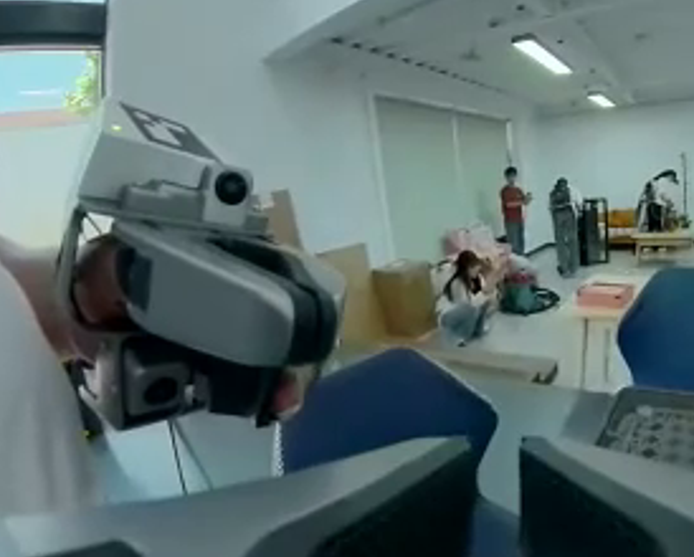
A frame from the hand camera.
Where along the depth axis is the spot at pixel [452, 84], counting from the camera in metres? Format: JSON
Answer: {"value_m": 4.61}
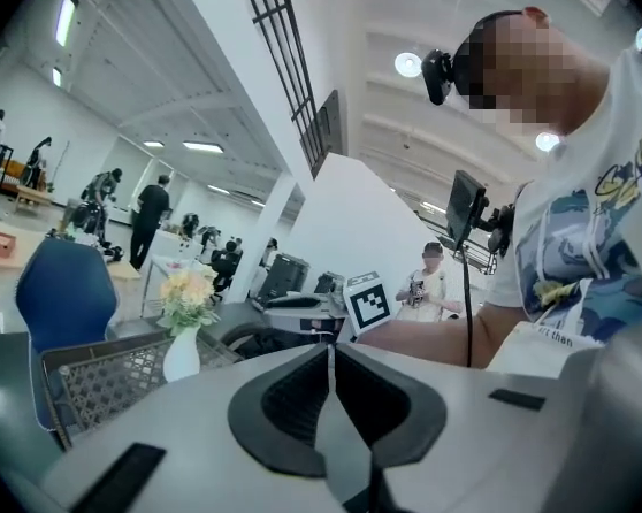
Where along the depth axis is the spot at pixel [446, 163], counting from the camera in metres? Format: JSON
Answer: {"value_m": 4.72}
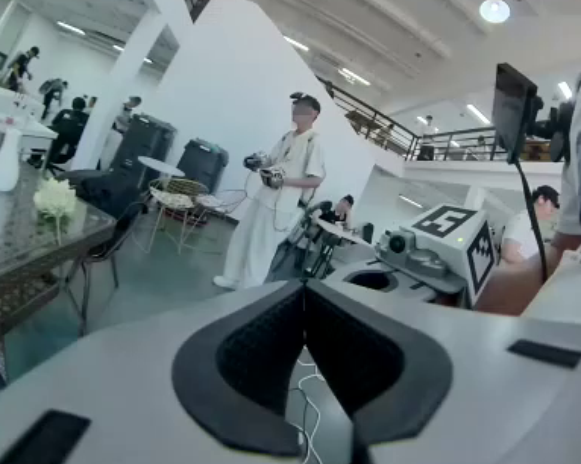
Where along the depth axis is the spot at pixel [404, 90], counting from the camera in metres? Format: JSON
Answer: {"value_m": 6.11}
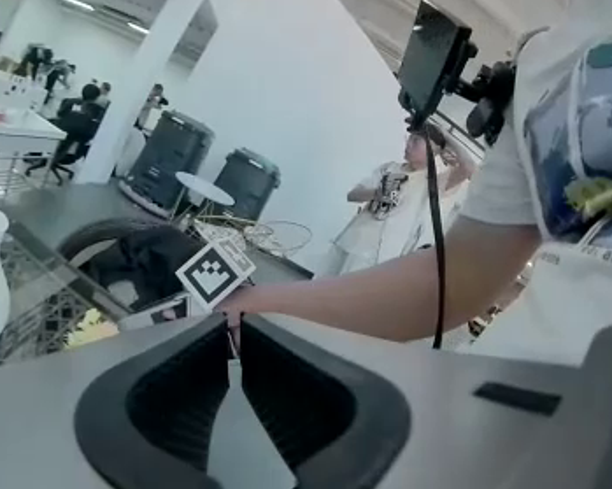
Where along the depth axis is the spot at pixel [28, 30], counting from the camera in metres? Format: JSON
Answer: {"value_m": 2.46}
